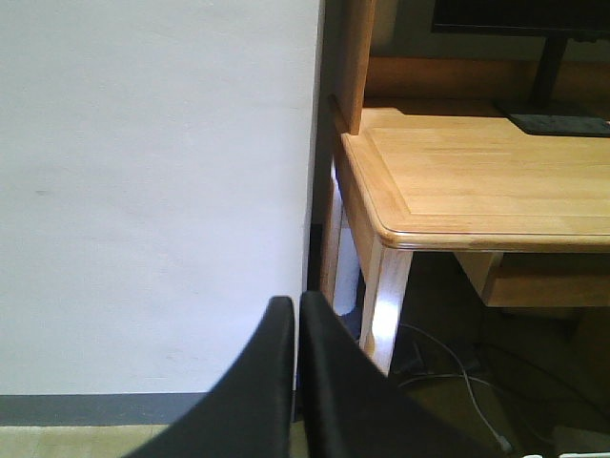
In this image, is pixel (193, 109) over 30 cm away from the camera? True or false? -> true
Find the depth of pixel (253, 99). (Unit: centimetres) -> approx. 74.2 cm
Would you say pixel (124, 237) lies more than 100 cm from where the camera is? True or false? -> false
